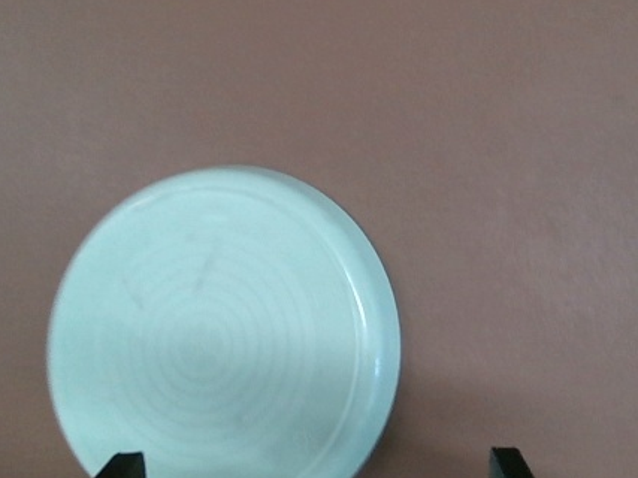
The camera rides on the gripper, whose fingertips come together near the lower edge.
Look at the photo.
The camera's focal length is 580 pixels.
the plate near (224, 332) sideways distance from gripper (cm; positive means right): -5.2
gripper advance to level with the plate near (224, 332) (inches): 4.3
